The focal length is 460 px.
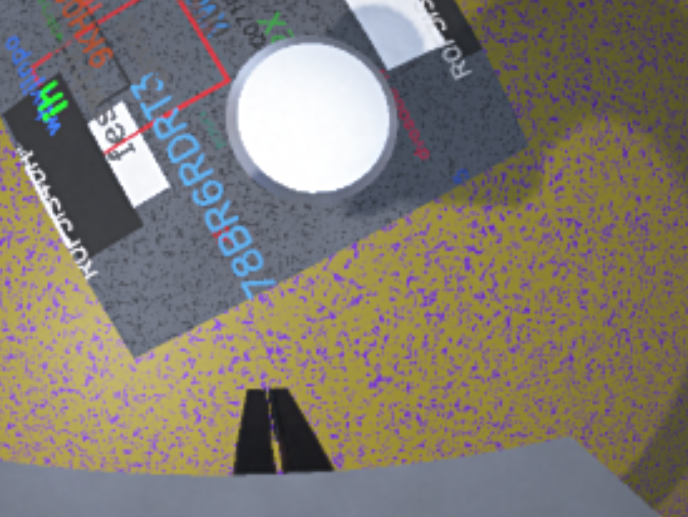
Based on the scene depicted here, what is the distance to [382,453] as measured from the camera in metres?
0.309

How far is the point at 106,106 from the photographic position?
0.236 meters

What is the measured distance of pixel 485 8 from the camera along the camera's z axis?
0.274 meters

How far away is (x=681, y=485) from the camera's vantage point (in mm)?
403

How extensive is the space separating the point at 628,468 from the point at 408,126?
38.7 cm

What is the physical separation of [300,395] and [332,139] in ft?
0.659

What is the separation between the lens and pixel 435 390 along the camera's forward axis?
308 millimetres

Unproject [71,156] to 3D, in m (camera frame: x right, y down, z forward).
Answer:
(-0.160, -0.063, 0.236)

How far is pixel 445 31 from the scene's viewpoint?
26.9 centimetres

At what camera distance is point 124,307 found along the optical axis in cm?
25.7

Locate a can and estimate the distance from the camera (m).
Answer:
(312, 119), 0.131 m

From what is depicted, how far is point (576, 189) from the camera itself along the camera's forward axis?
30.6cm

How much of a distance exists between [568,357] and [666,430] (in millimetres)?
191

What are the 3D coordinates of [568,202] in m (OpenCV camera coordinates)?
(0.163, -0.040, 0.306)
